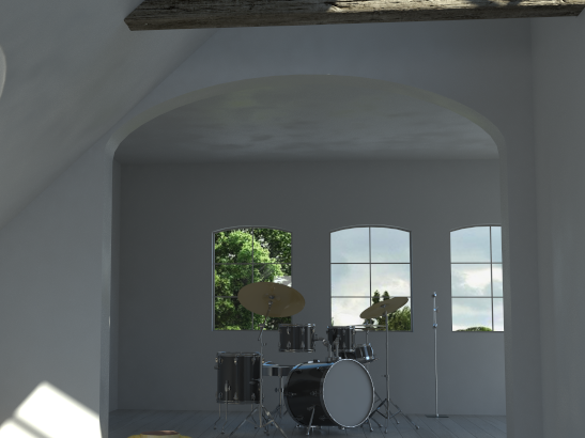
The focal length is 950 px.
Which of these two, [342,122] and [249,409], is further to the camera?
[249,409]

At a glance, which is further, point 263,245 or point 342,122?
point 263,245

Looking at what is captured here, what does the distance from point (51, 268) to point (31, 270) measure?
0.45 ft

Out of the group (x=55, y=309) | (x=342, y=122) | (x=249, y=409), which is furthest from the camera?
(x=249, y=409)

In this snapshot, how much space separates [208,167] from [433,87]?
5.58 metres

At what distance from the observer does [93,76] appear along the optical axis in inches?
207

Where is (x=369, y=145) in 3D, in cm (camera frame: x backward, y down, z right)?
(-1039, -79, 83)

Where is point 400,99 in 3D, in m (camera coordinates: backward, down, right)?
(-8.32, -1.03, 0.93)

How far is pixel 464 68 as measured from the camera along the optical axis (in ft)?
20.2

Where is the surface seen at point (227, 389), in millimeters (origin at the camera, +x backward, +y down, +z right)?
(-8768, 1583, -606)

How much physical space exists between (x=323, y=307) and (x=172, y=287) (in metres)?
1.80

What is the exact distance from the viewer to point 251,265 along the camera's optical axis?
11335mm

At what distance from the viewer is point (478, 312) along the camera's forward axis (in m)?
11.2

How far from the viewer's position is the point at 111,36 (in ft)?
16.5

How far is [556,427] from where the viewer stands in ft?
18.2

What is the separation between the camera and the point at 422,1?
16.1 feet

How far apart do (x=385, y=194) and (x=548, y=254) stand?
558 cm

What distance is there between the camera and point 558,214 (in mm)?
5466

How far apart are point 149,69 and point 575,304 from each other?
2.84 metres

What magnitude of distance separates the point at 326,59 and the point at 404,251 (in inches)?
213

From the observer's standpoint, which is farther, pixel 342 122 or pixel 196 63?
pixel 342 122

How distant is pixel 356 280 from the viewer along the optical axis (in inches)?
444

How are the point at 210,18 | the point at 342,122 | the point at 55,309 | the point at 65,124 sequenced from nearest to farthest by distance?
the point at 210,18 → the point at 65,124 → the point at 55,309 → the point at 342,122
